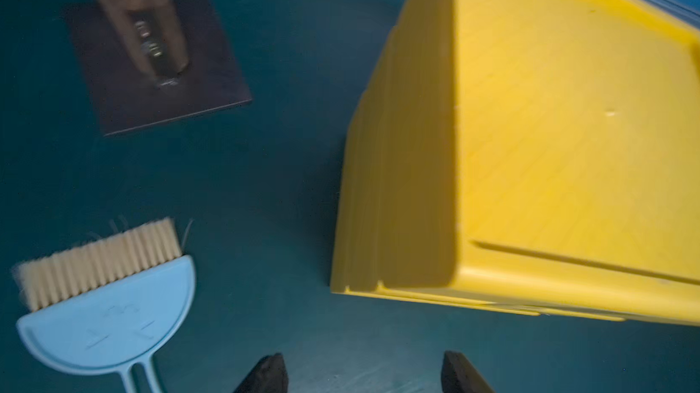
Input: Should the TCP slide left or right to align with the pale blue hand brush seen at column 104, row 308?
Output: Left.
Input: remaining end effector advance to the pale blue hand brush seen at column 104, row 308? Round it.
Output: 0.11 m.
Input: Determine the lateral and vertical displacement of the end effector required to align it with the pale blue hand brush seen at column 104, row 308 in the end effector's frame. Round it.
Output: 0.22 m to the left, then 0.10 m down.
